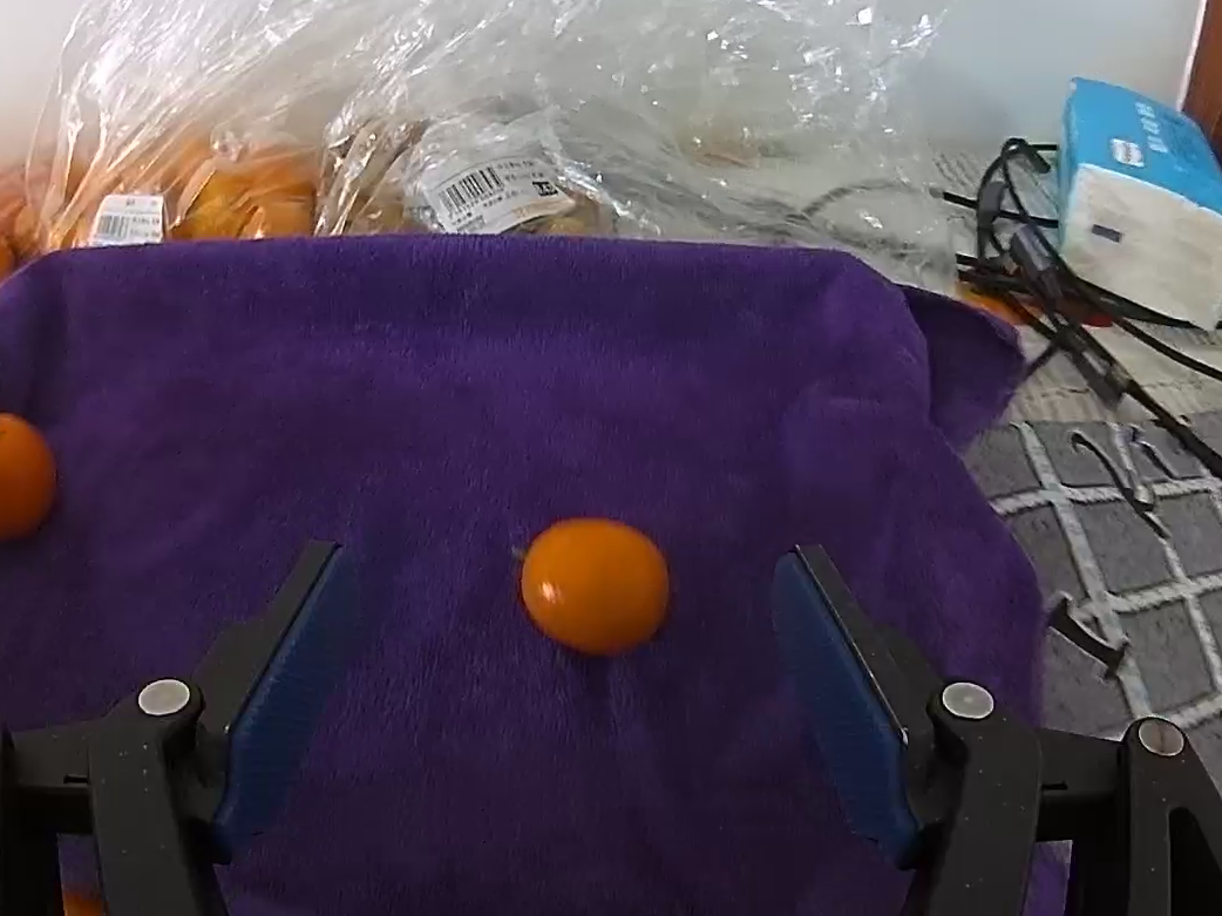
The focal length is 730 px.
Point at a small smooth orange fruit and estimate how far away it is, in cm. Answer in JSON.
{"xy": [593, 582], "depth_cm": 15.1}
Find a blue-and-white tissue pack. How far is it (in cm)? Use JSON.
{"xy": [1153, 226], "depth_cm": 22.6}
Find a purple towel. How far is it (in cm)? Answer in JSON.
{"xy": [515, 830], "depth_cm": 13.3}
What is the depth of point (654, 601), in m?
0.152
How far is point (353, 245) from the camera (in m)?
0.239
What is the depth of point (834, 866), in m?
0.117
